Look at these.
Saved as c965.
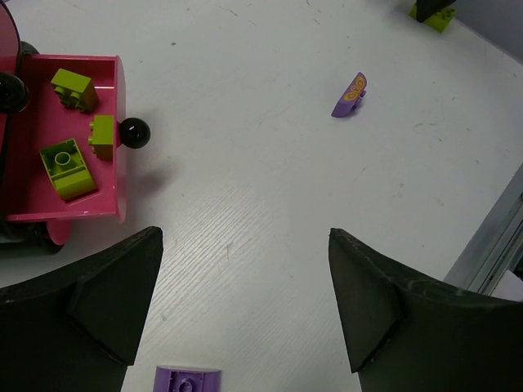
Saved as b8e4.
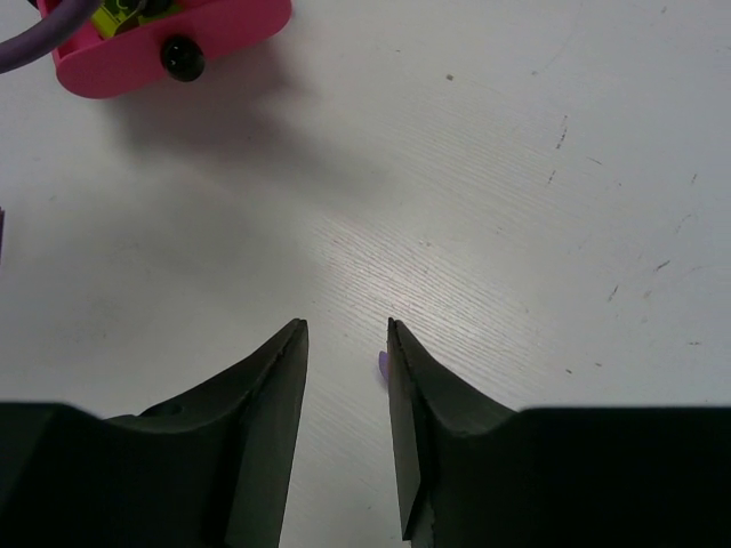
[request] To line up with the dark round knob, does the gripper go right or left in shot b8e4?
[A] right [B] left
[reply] [B]
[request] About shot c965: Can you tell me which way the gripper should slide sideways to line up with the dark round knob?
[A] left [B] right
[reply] [A]
